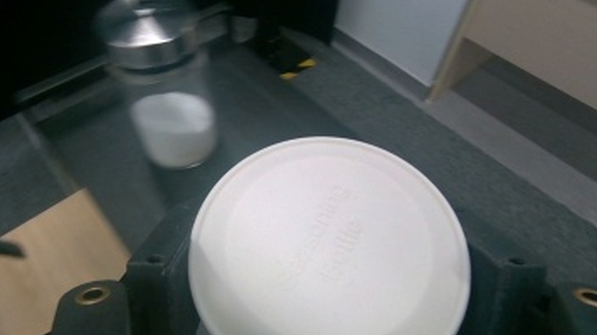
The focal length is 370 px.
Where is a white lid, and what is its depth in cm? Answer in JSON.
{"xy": [330, 263], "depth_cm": 8.6}
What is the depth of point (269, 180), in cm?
11.0
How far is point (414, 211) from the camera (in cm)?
9.3
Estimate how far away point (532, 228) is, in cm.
144.5
